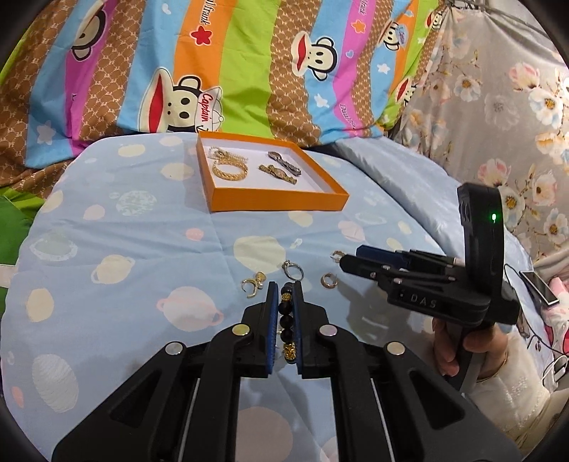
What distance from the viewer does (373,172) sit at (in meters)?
0.524

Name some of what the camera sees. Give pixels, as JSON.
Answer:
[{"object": "black beaded bracelet", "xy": [287, 320]}]

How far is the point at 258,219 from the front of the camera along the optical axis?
0.262m

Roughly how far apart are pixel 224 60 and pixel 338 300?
604 mm

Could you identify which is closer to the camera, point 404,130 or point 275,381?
point 275,381

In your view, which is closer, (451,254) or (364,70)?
(451,254)

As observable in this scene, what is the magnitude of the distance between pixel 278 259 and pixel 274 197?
0.273ft

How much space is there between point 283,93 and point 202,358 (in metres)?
0.653

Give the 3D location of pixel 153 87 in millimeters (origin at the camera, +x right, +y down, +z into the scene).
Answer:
(-303, -333, 357)

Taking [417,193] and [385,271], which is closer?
[385,271]

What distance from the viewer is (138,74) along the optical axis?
32.7cm

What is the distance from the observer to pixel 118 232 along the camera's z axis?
176 millimetres

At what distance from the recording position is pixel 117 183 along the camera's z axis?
0.224 metres

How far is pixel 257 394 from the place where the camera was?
12.0 centimetres

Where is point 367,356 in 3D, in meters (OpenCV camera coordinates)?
(0.028, 0.043, 0.061)

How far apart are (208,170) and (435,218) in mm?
464

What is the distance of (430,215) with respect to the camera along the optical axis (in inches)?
16.36

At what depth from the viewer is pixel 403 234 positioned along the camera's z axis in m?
0.362
